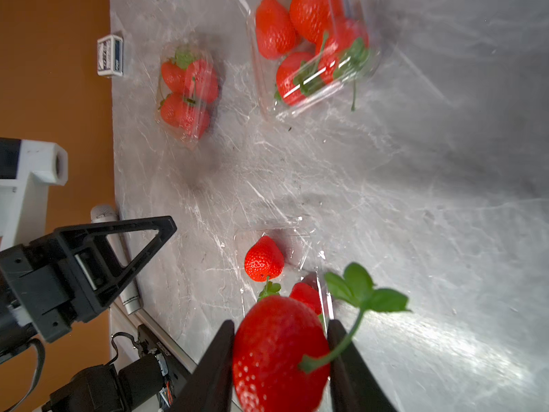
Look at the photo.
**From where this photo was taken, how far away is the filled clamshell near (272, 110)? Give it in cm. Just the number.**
23.8

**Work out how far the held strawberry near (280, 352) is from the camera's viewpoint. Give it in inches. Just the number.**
2.8

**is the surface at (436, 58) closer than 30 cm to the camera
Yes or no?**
Yes.

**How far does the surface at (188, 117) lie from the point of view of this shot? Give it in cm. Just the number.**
27.1

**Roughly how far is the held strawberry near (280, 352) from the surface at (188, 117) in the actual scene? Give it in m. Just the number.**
0.264

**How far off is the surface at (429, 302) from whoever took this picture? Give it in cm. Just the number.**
16.2

